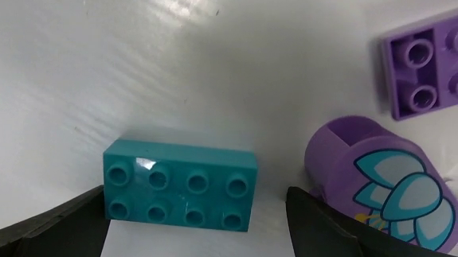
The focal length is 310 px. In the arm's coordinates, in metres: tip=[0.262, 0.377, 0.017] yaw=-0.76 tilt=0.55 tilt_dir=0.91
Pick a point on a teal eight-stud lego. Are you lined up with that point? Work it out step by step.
Teal eight-stud lego: at (179, 184)
Where the gripper would land: (197, 193)
Gap right in the picture ≈ -0.006 m
Gap up in the picture ≈ 0.014 m
Picture right, in the arm's axes = (cos(yaw), sin(yaw)) = (cos(-0.76), sin(-0.76)) = (0.725, -0.689)
Picture up, in the arm's axes = (-sin(yaw), cos(yaw)) = (0.689, 0.725)
Move = gap right × picture right + gap up × picture up = -0.006 × (0.725, -0.689) + 0.014 × (0.689, 0.725) = (0.005, 0.014) m
Target = tip + move = (0.262, 0.377) + (0.005, 0.014) = (0.267, 0.391) m
Distance to move = √(0.005² + 0.014²) = 0.015 m
Lined up (within 0.02 m)? 0.015 < 0.02, so yes
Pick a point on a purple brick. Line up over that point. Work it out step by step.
Purple brick: at (426, 76)
Where the gripper would land: (197, 193)
Gap right in the picture ≈ 0.084 m
Gap up in the picture ≈ 0.057 m
Picture right, in the arm's axes = (cos(yaw), sin(yaw)) = (cos(-0.76), sin(-0.76)) = (0.725, -0.689)
Picture up, in the arm's axes = (-sin(yaw), cos(yaw)) = (0.689, 0.725)
Move = gap right × picture right + gap up × picture up = 0.084 × (0.725, -0.689) + 0.057 × (0.689, 0.725) = (0.100, -0.017) m
Target = tip + move = (0.262, 0.377) + (0.100, -0.017) = (0.362, 0.360) m
Distance to move = √(0.100² + (-0.017)²) = 0.101 m
Already lined up (within 0.02 m)? 0.101 ≥ 0.02, so no
